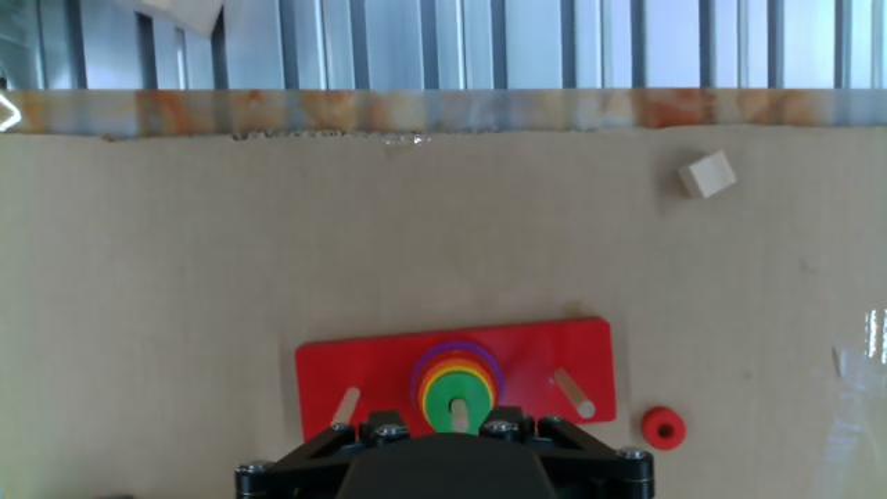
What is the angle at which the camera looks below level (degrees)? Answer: Roughly 87°
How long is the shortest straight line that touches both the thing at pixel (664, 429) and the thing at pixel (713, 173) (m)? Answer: Roughly 0.121 meters
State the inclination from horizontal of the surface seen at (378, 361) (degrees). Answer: Roughly 1°
